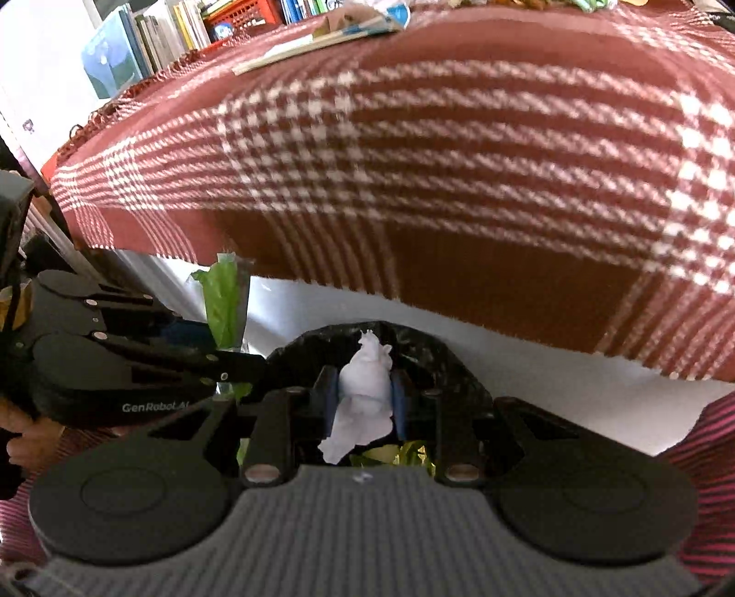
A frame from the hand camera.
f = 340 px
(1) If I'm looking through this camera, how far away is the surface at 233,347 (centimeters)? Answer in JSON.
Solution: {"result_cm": 20.8}
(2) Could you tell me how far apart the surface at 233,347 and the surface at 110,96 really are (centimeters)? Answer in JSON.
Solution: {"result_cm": 78.1}
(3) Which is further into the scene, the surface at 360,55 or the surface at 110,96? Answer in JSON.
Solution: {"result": "surface at 110,96"}
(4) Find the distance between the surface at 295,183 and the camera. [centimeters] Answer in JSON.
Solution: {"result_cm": 16.6}
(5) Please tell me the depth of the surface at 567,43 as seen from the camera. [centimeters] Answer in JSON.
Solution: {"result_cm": 9.2}
